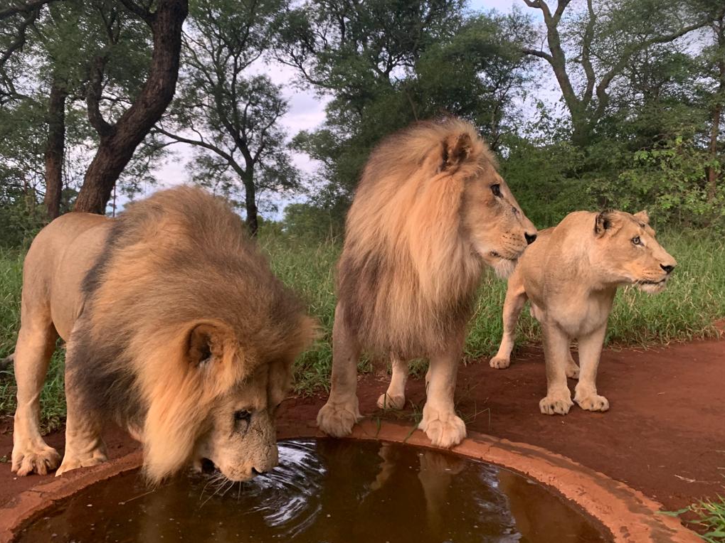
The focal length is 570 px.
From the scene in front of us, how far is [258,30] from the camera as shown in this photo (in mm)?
17637

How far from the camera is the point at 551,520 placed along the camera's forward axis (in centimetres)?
207

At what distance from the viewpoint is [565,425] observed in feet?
10.6

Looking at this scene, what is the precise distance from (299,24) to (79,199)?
38.0 ft

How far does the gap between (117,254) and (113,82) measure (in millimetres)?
10662

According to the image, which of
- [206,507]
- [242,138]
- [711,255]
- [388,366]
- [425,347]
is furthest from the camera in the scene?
[242,138]

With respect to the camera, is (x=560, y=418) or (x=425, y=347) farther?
(x=560, y=418)

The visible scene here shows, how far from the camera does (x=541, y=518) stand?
2.09 m

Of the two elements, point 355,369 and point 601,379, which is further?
point 601,379

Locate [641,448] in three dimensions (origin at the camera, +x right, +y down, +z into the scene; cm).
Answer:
(141, 90, 288)

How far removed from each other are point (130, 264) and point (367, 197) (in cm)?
119

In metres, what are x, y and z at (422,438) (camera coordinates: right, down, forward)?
(0.30, 0.83, 2.84)

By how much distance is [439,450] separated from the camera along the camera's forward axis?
273cm

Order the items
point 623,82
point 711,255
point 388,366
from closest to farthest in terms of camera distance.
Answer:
point 388,366, point 711,255, point 623,82

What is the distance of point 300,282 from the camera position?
5.67 meters

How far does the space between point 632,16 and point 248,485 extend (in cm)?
1594

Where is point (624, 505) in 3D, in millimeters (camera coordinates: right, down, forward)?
(947, 848, 2063)

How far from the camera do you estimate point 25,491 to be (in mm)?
2222

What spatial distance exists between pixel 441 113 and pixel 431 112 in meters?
11.6

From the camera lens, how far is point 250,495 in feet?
7.51

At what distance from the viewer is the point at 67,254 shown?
9.04ft

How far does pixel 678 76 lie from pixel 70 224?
14421 mm

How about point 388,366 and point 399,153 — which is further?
point 388,366
